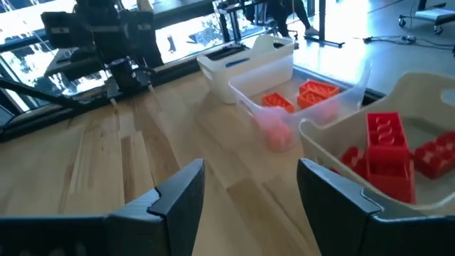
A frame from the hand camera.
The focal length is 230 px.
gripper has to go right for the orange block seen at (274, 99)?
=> Yep
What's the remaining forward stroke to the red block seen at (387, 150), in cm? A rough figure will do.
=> 10
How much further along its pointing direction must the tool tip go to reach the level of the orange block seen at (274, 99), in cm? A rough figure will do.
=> 32
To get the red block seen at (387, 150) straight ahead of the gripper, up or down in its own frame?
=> down
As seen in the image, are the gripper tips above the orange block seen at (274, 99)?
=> Nope
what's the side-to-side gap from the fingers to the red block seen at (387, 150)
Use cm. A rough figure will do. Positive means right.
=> 13
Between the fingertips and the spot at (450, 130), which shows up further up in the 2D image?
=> The spot at (450, 130)
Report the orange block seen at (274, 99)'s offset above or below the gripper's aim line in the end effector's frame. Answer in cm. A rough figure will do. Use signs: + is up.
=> -4
